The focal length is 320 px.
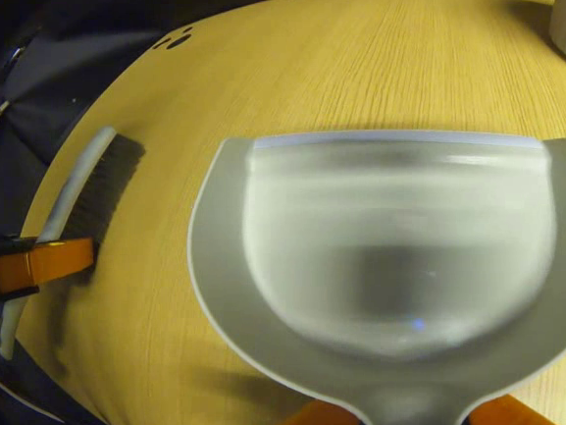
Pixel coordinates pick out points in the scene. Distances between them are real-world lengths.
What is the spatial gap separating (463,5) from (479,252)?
399 millimetres

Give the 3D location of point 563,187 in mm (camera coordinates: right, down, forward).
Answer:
(141, -19, 114)

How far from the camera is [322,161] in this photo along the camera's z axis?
0.176 metres

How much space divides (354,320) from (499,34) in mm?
347

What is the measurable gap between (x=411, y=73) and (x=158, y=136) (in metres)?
0.252

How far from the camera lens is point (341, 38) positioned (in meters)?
0.294

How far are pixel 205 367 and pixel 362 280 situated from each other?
0.113m

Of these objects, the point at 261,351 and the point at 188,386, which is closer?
the point at 261,351

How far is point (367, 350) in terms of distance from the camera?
12.7cm

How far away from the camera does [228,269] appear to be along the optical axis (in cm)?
15.6

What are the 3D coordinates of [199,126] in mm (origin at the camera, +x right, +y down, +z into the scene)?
(-86, -90, 284)

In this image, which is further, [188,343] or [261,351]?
[188,343]

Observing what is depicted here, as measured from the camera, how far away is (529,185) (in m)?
0.128

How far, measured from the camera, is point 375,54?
0.842ft

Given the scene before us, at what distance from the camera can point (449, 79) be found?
209mm

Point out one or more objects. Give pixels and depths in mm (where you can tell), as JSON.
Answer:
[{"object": "pale dustpan", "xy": [397, 252], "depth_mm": 145}, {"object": "broom", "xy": [90, 185]}]

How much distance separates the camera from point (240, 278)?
15.8 centimetres

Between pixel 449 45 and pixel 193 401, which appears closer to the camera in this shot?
pixel 193 401
